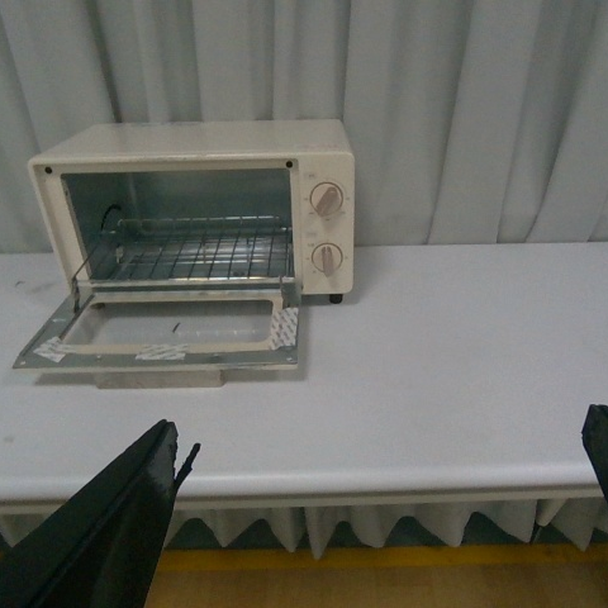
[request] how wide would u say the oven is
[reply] 352 mm
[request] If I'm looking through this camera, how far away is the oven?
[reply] 758 mm
